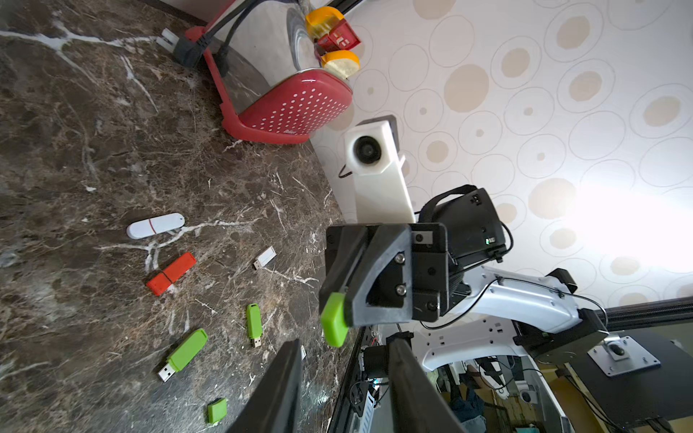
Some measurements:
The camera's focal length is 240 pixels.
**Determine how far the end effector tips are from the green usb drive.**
0.8 inches

